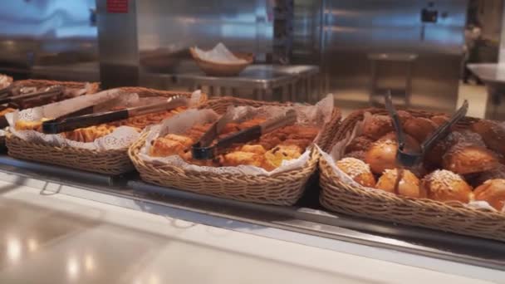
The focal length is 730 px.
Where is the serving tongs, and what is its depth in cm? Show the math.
Position in the image: (110, 115)
Endpoints: (42, 129), (188, 100)
Size in pixels = sqrt((188 - 42)^2 + (129 - 100)^2) = 149 px
True size ≈ 31.9 cm
Distance = focal length * true size / size in pixels = 730 * 31.9 / 149 = 156.3 cm
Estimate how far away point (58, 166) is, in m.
1.607
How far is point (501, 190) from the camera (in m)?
1.285
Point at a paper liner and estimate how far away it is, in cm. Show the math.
Position in the image: (235, 115)
Endpoints: (142, 146), (330, 118)
Size in pixels = sqrt((330 - 142)^2 + (146 - 118)^2) = 190 px
True size ≈ 43.1 cm
Distance = focal length * true size / size in pixels = 730 * 43.1 / 190 = 165.6 cm
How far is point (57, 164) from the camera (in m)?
1.611
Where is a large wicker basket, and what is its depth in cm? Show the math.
Position in the image: (235, 182)
Endpoints: (140, 172), (315, 168)
Size in pixels = sqrt((315 - 140)^2 + (172 - 168)^2) = 175 px
True size ≈ 33.4 cm
Distance = focal length * true size / size in pixels = 730 * 33.4 / 175 = 139.3 cm
